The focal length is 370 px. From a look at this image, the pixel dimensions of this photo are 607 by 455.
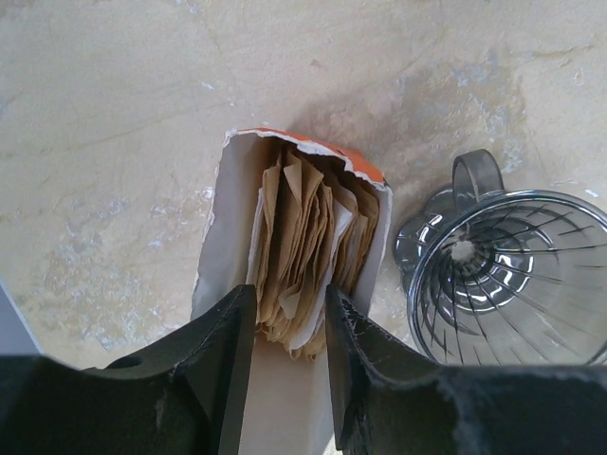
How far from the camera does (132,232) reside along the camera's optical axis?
26.6 centimetres

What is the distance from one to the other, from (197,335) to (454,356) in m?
0.15

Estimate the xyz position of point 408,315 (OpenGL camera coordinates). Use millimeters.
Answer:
(49, -42, -181)

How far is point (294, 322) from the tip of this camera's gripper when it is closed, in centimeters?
1.3

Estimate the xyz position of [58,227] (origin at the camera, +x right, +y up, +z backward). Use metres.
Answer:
(-0.184, 0.003, -0.269)

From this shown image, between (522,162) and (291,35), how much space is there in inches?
6.60

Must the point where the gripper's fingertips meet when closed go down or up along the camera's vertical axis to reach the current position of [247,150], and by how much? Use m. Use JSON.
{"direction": "up", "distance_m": 0.052}

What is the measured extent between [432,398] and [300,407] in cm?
14.3

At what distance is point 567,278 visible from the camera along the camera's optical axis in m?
0.20

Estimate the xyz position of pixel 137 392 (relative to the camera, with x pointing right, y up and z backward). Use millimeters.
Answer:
(-21, -20, -45)

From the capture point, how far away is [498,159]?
237mm

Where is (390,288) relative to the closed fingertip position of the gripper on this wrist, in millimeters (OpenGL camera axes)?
(67, -16, -115)

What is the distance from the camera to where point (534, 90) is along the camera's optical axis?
0.23 meters

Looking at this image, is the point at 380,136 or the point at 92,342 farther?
the point at 92,342

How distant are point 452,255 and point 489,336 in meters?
0.06

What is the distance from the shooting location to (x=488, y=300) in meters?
0.23

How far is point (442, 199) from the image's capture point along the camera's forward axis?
0.24m

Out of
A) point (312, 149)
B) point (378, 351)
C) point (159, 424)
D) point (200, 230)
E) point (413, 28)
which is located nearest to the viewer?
point (159, 424)

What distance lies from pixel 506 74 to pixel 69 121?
28.8 centimetres

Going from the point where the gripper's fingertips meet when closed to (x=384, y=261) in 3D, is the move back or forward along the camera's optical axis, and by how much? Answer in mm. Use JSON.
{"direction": "forward", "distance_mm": 111}

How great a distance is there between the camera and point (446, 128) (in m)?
0.23

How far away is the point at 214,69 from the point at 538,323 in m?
0.25

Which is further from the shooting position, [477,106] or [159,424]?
[477,106]

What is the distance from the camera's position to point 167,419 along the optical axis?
5.5cm

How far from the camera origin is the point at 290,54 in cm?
23.0

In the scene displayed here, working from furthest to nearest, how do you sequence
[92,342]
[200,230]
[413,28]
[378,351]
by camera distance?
[92,342], [200,230], [413,28], [378,351]

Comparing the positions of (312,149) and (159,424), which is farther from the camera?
(312,149)
